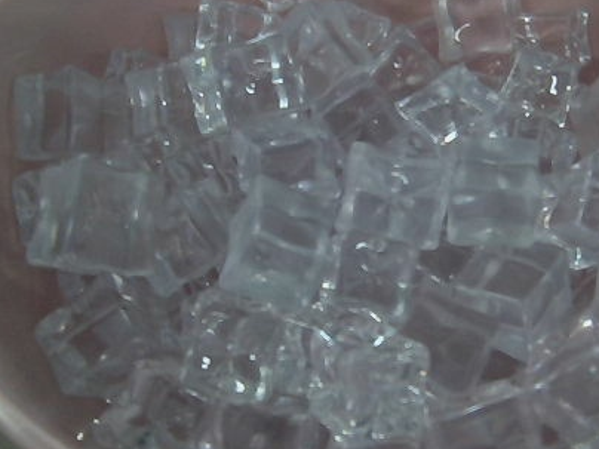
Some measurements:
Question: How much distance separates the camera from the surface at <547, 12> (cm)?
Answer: The camera is 21.1 cm from the surface at <547, 12>.

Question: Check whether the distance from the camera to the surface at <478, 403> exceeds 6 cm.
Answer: Yep

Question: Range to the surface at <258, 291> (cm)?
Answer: I'd estimate 16.1 cm.

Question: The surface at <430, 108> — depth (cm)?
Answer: Looks like 19.6 cm.

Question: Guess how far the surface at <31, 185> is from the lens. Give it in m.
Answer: That's 0.170 m.

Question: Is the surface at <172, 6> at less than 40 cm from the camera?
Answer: Yep

